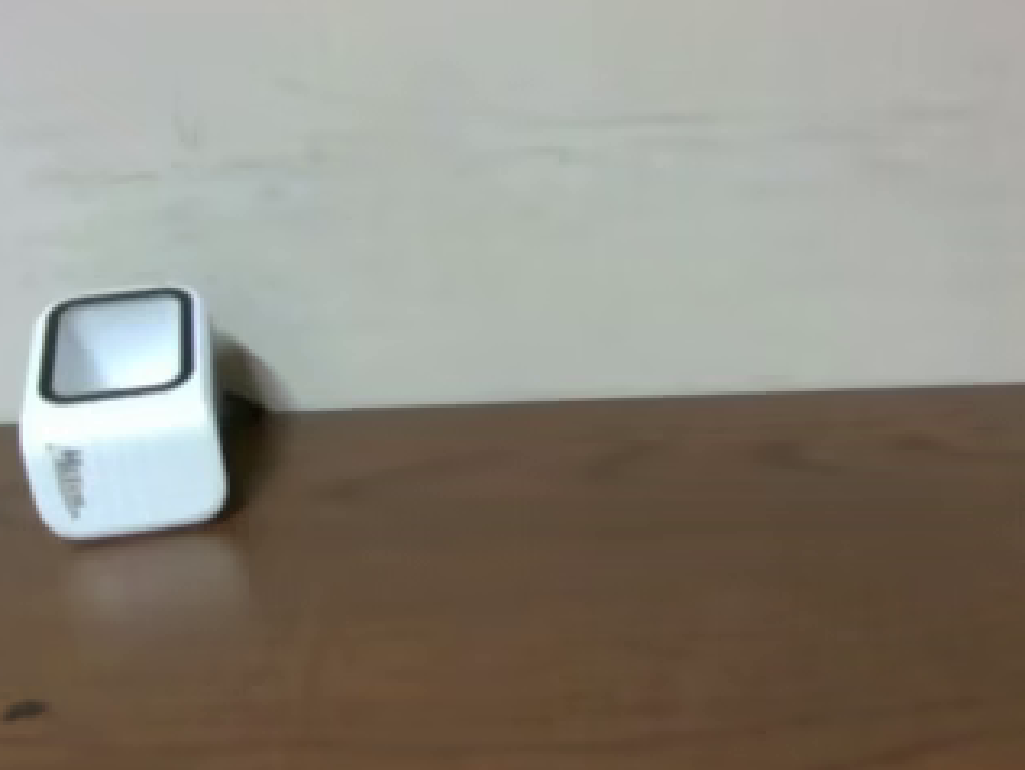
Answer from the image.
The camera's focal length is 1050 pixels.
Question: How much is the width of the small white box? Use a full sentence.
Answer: Side to side, the width of the small white box is about 8.6 cm.

